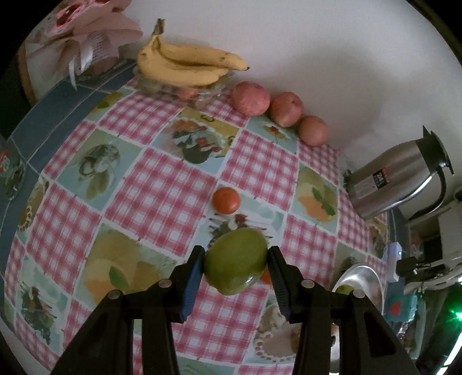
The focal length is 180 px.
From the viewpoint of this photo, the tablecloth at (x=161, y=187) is twenty-three centimetres away.
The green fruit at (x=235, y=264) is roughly five centimetres across.
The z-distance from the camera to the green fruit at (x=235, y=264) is ten centimetres.
